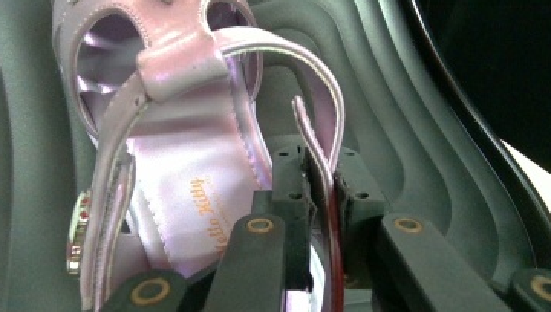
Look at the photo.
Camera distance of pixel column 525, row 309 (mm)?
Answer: 54 mm
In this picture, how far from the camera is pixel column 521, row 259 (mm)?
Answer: 162 mm
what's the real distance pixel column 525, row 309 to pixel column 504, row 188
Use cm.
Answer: 14.4 cm
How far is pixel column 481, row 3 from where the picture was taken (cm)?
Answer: 101.4 cm
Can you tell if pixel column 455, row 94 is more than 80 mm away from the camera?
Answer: yes
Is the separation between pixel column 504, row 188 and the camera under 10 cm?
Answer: no
